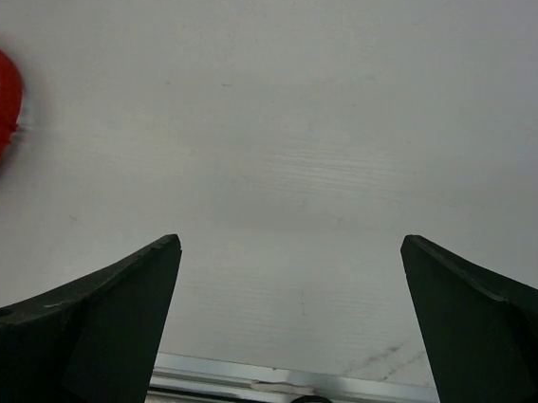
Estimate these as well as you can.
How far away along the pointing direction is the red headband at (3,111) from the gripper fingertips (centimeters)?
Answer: 19.4 cm.
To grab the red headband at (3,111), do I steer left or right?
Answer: Left.
